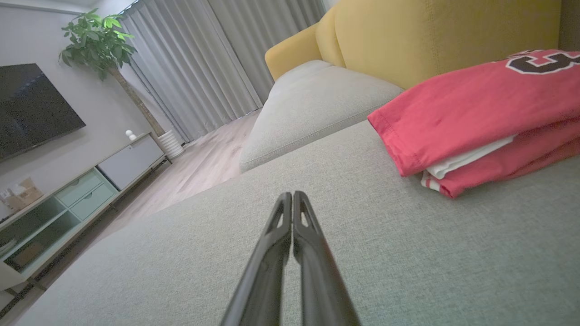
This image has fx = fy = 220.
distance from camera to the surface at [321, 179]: 302 millimeters
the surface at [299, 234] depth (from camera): 77 millimeters
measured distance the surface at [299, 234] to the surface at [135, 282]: 334 millimeters
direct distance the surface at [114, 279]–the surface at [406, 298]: 399 millimeters
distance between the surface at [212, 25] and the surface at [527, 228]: 3940 millimeters
